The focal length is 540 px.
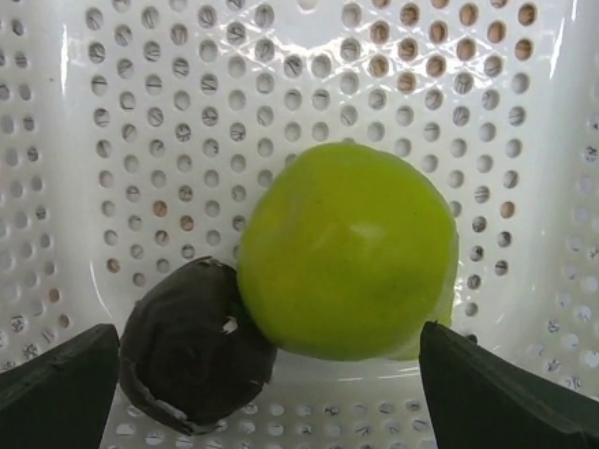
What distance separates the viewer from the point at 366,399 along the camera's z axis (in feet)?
0.72

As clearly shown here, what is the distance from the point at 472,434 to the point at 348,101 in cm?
13.5

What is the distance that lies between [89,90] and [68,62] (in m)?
0.01

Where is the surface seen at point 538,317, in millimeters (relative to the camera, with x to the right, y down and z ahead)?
(97, 38, 219)

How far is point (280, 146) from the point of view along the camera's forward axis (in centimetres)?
21.1

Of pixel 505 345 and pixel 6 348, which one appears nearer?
pixel 6 348

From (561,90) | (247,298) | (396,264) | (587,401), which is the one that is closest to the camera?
(587,401)

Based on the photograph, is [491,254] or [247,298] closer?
[247,298]

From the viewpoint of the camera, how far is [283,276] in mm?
160

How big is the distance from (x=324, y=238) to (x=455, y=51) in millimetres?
99

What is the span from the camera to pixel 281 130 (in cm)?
21.0

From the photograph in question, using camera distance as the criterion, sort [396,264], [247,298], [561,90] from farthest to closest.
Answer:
1. [561,90]
2. [247,298]
3. [396,264]

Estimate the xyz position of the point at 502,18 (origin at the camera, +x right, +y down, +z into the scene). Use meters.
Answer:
(0.074, -0.075, 0.205)

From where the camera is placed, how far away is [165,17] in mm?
203

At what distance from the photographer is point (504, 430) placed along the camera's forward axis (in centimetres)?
9.5

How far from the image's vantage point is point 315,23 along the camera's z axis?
0.20 m

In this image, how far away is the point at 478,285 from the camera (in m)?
0.22

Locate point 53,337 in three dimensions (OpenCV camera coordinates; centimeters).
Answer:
(-9.7, 4.4, 20.3)

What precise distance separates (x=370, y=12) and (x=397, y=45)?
0.051ft

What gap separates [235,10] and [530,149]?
0.12 meters

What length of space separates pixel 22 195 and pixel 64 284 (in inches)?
1.62

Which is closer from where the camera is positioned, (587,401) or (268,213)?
(587,401)

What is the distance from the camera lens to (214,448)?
0.19 meters
